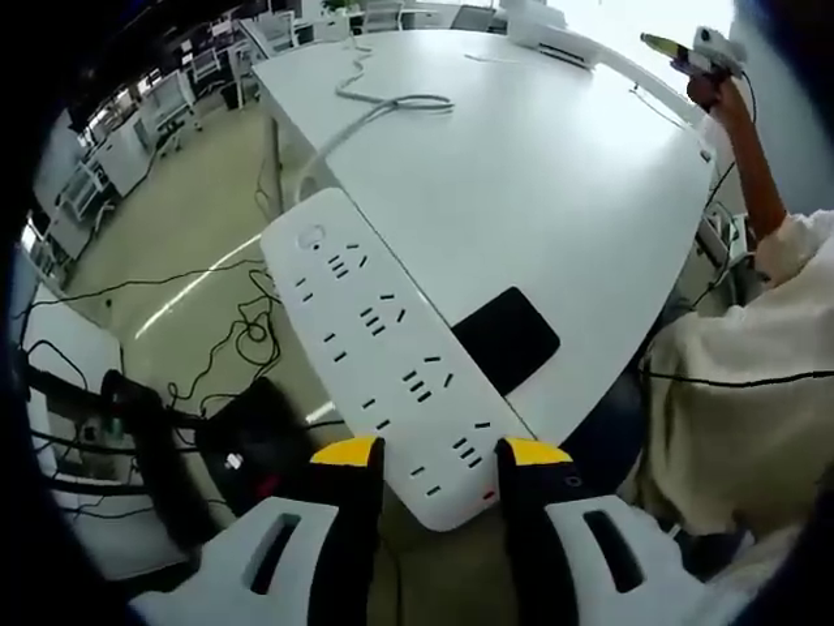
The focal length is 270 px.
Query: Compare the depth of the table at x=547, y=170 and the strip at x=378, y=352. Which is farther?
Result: The table
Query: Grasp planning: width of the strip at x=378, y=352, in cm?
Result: 7.1 cm
